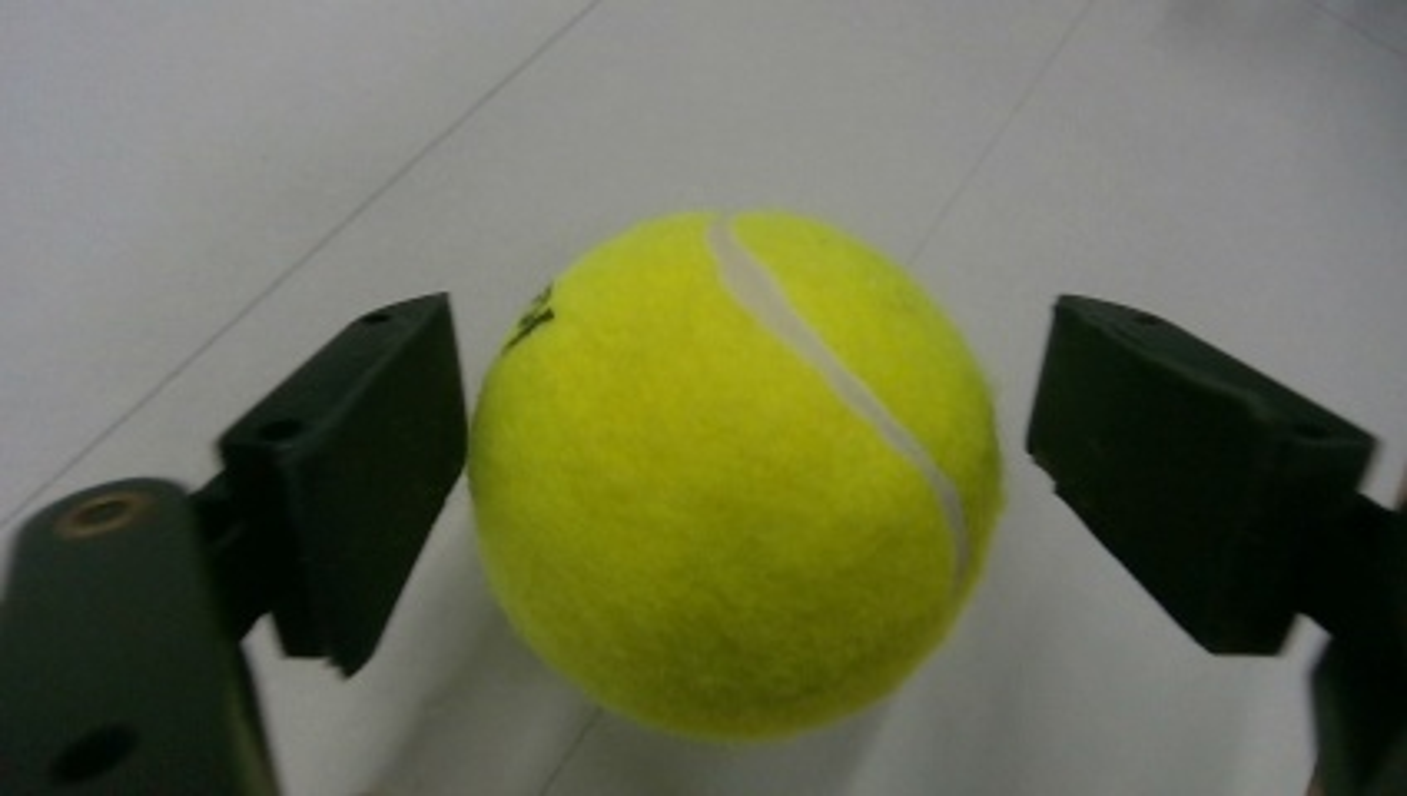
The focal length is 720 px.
The tennis ball: how wide? Answer in cm. Leave out the unit. 5.4
What is the distance between the camera and the tennis ball? Answer in cm. Leave out the unit. 6.5
